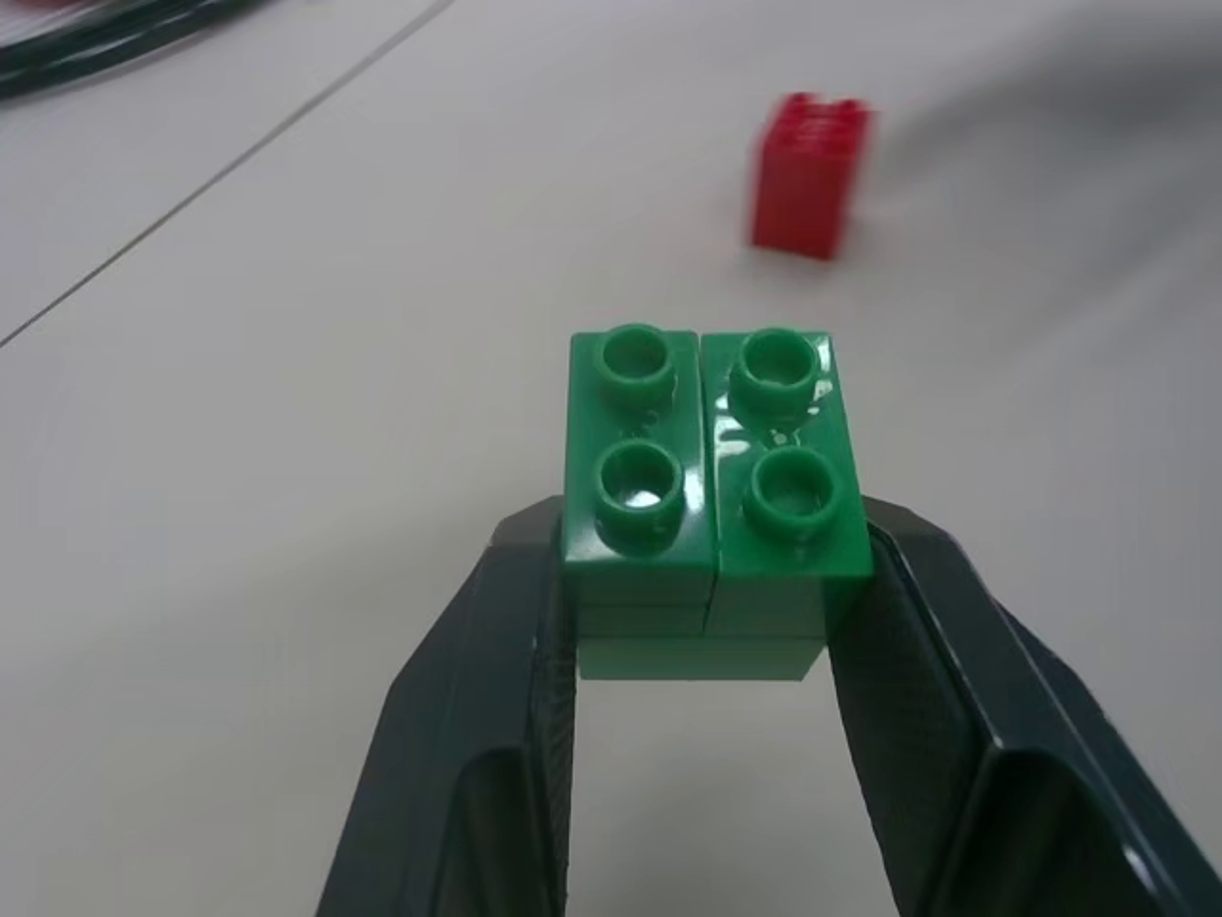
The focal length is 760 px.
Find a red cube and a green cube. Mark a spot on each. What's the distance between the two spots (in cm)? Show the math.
Red cube: at (812, 144), depth ≈ 22.0 cm
Green cube: at (791, 514), depth ≈ 7.5 cm
Offset across the image ≈ 10.7 cm
Depth offset = 22.0 - 7.5 = 14.5 cm
Distance = √(offset across the image² + depth offset²) = √(10.7² + 14.5²) = 18.0 cm
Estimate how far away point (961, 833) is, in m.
0.062
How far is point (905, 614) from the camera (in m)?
0.070
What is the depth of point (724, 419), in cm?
8.7
